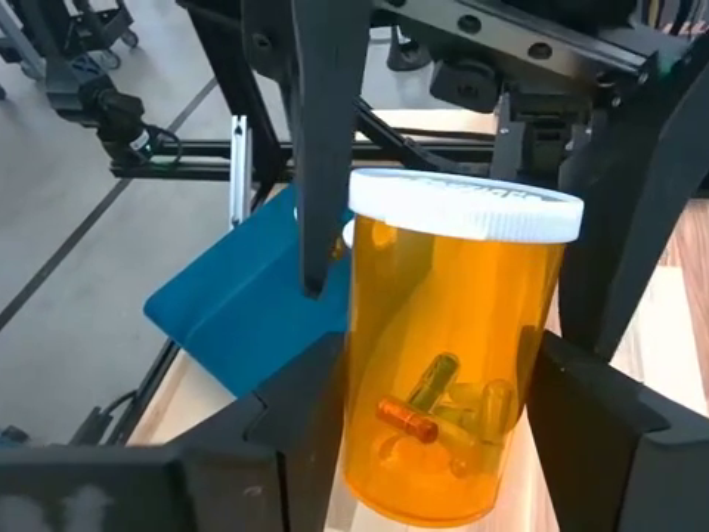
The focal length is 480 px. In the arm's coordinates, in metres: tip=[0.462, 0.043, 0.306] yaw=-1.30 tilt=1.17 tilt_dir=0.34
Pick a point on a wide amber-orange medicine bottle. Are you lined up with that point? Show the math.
Wide amber-orange medicine bottle: at (449, 368)
Spot straight below the gripper: (426, 347)
Offset right in the image ≈ 0.005 m
Offset up in the image ≈ -0.016 m
Image right, in the arm's axes = (cos(yaw), sin(yaw)) = (cos(-1.30), sin(-1.30)) = (0.267, -0.964)
Image up, in the arm's axes = (-sin(yaw), cos(yaw)) = (0.964, 0.267)
Move = offset right · image right + offset up · image up = 0.005 · (0.267, -0.964) + (-0.016) · (0.964, 0.267) = (-0.014, -0.009) m
Target = tip + move = (0.462, 0.043) + (-0.014, -0.009) = (0.448, 0.034) m
Distance to move = √((-0.014)² + (-0.009)²) = 0.017 m
Lined up (within 0.02 m)? 0.017 < 0.02, so yes
